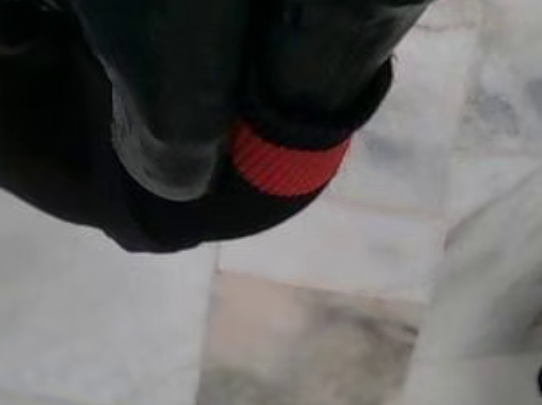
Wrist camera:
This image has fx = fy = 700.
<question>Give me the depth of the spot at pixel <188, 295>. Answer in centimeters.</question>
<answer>About 84.3 cm from the camera.</answer>
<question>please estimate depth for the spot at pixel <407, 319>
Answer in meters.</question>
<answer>Estimated at 0.962 m.</answer>
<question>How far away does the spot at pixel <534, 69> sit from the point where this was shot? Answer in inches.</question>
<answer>Depth: 34.3 in.</answer>
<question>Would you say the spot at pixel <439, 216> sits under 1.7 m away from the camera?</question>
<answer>yes</answer>
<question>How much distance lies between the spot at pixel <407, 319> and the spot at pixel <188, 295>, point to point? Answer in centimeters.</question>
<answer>Around 31.4 cm.</answer>
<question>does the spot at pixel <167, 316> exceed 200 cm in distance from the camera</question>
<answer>no</answer>
